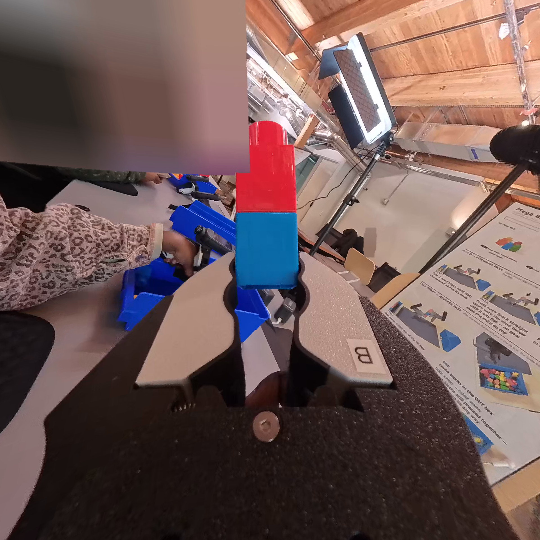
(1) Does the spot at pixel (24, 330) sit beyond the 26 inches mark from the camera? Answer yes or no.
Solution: No
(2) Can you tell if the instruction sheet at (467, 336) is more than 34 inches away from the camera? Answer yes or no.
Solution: No
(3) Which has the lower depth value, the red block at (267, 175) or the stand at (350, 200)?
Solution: The red block sits closer.
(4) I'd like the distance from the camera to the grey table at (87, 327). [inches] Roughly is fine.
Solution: 15 inches, roughly.
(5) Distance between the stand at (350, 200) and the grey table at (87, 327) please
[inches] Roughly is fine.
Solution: Around 33 inches.
